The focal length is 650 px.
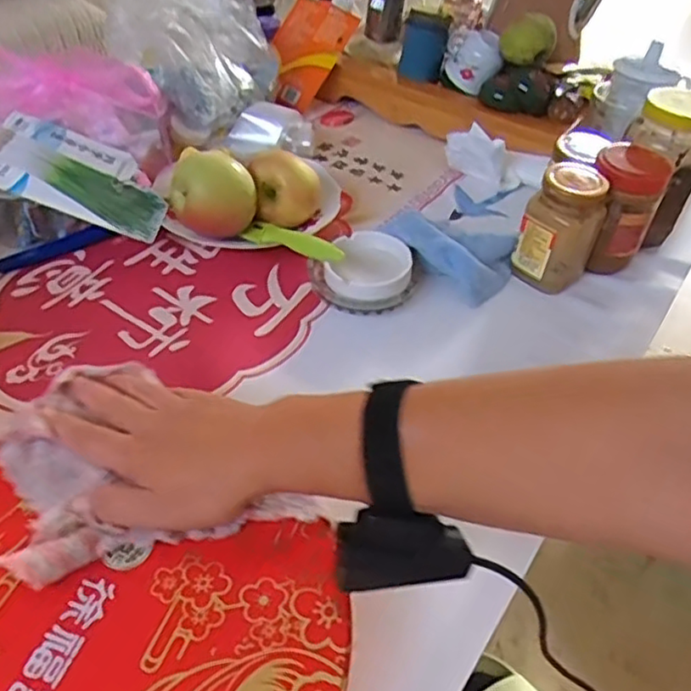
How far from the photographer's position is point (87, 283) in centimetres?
62.1

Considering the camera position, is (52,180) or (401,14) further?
(401,14)

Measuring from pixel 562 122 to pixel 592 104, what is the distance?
38 mm

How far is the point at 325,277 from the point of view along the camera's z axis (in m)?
0.611

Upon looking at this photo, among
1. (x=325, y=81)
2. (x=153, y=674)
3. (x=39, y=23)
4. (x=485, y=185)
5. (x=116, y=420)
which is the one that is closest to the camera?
(x=153, y=674)

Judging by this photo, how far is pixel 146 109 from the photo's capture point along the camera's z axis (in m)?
0.687

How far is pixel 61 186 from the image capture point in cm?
61.1

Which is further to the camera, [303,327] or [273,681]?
[303,327]

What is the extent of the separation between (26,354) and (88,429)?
0.636ft

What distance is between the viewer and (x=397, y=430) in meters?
0.316

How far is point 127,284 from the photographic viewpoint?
62.3 centimetres

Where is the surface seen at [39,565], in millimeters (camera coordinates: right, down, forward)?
(-156, 112, 332)

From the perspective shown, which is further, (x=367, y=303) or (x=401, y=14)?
(x=401, y=14)

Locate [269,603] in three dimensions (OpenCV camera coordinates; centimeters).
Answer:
(-4.0, 13.6, 34.4)

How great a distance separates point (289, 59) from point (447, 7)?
22.7cm

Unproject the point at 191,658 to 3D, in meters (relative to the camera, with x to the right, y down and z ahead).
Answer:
(-0.076, 0.155, 0.323)

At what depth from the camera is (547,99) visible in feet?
2.584

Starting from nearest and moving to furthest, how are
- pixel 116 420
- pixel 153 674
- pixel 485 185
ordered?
pixel 153 674, pixel 116 420, pixel 485 185

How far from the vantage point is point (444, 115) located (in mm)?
848

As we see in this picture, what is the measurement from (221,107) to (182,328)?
285 mm

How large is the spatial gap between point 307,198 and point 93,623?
430 mm

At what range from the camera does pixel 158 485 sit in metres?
0.348

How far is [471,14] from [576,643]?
2.718 feet
